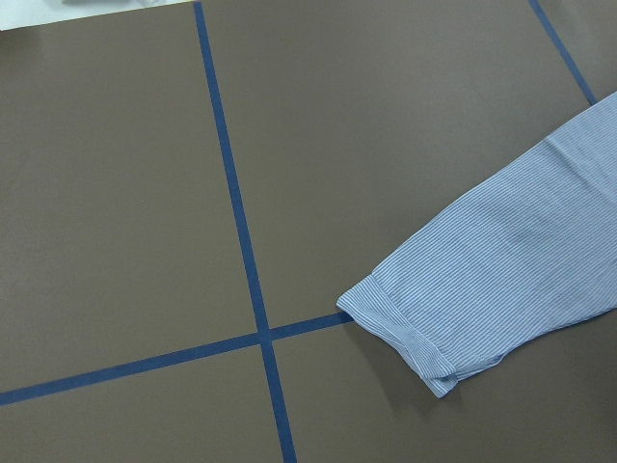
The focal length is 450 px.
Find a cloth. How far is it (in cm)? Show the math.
Location: (513, 265)
Edge pixels: (470, 190), (565, 326)
Span in pixels = sqrt((565 - 470)**2 + (326 - 190)**2) = 166 px
Actual span ~ 14.9 cm
Depth = focal length * actual span / span in pixels = 450 * 14.9 / 166 = 40.4 cm
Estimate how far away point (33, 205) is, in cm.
42.3
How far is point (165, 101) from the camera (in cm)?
47.2
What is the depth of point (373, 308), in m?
0.392
